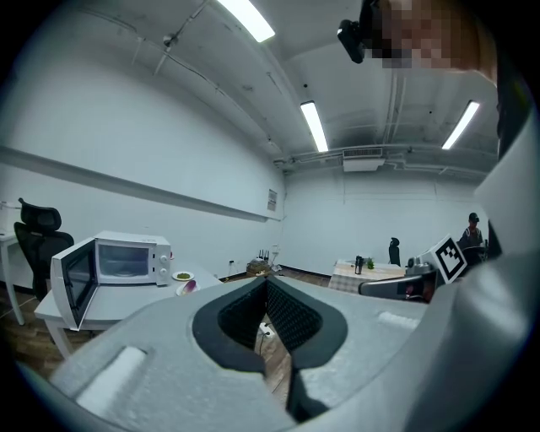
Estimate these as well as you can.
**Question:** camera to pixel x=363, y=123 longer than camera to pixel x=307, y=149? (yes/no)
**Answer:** No.

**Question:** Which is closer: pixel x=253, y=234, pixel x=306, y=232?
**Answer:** pixel x=253, y=234

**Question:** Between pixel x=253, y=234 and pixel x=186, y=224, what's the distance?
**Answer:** About 158 cm, straight-line.

